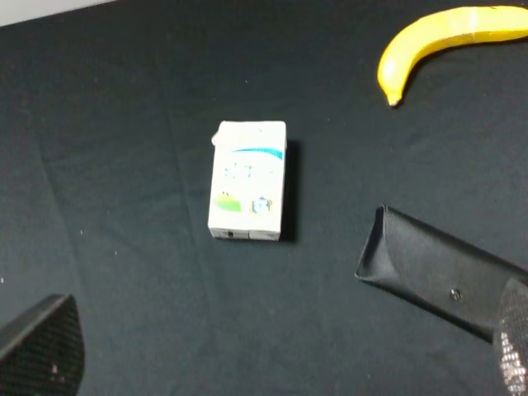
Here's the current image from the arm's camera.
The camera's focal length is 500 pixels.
To grasp the milk carton @ (x=248, y=181), what opening width is needed? Just about 6.7 cm.
real length of the milk carton @ (x=248, y=181)? Looks like 11.2 cm.
Looking at this photo, what's the depth of the banana @ (x=445, y=40)? The banana @ (x=445, y=40) sits about 52.6 cm away.
Please estimate how far the banana @ (x=445, y=40) lies from the milk carton @ (x=248, y=181). Close to 25.9 cm.
